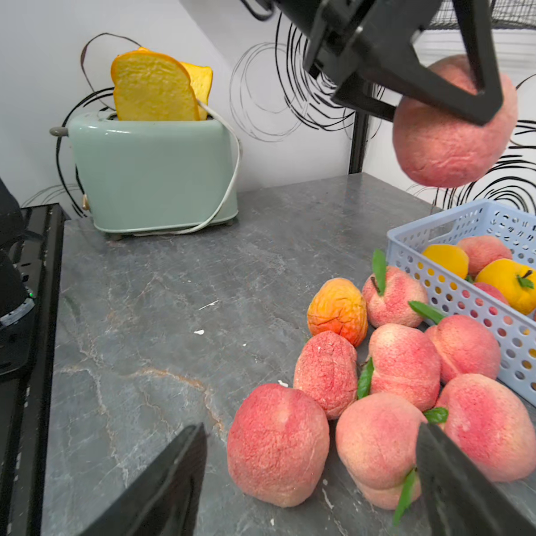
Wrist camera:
<question>Any idea how wide the pink peach @ column 280, row 429 is, in m? Round it.</question>
<answer>Approximately 0.07 m</answer>
<question>I need the actual distance from the pink peach @ column 280, row 429 to the mint green toaster @ column 157, row 172, not the on-screen one. (Unit: m) Round it.</question>
<answer>Approximately 0.40 m</answer>
